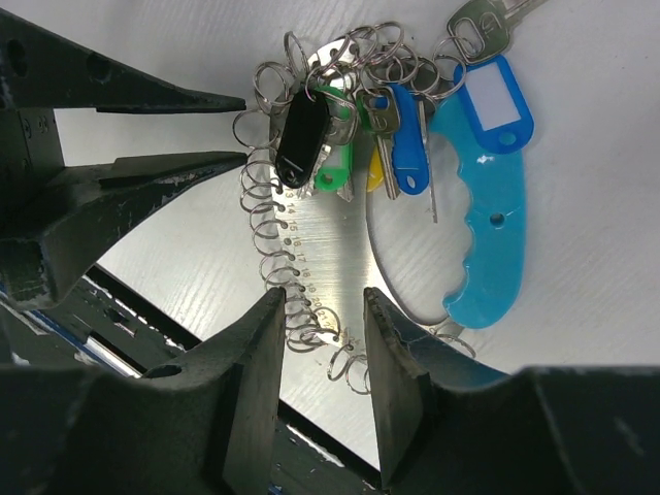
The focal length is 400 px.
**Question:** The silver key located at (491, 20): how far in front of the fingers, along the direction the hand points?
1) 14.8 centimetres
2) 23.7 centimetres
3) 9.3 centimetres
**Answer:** 3

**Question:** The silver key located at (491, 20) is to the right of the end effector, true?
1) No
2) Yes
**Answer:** 2

